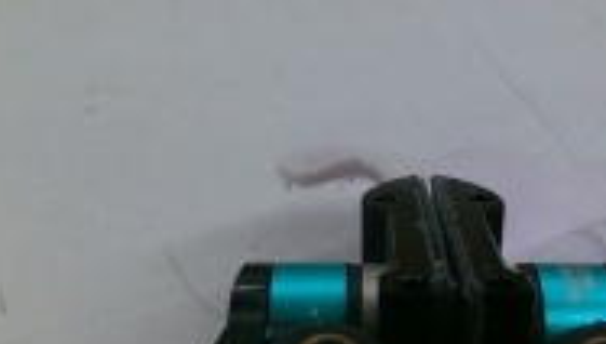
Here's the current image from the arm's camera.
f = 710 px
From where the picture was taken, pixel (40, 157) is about 21.1 centimetres away.
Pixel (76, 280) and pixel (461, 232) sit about 12.6 centimetres from each other.
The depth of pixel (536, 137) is 24.9 centimetres.
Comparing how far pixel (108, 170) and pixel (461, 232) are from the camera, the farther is pixel (108, 170).
